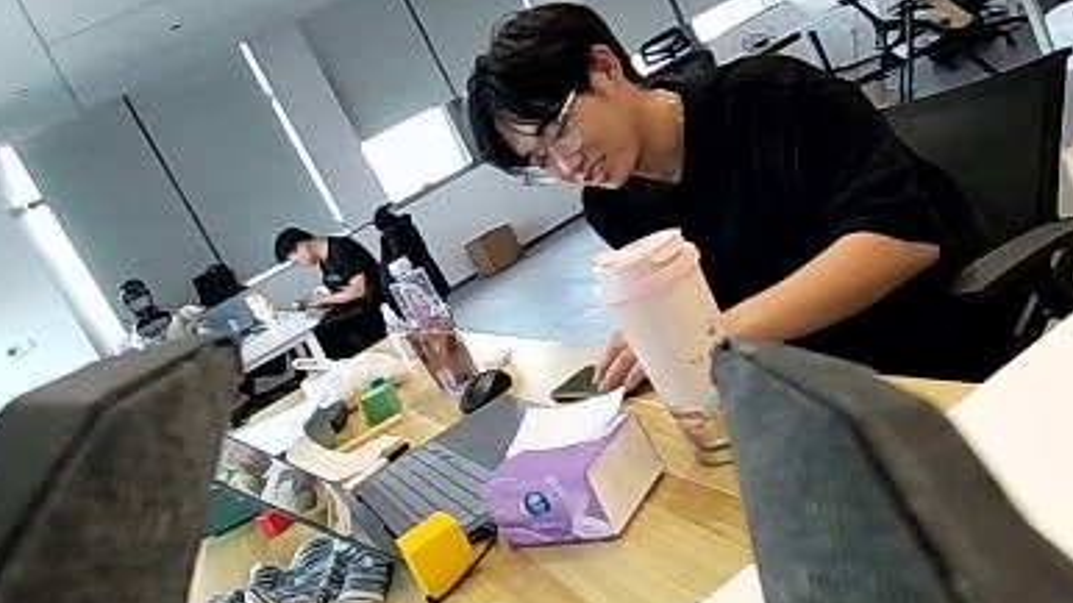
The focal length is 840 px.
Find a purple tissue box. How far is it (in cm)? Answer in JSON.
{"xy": [574, 493], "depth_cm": 65.1}
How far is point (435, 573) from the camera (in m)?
0.69
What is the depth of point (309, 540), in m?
0.86
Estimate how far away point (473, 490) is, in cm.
82.9
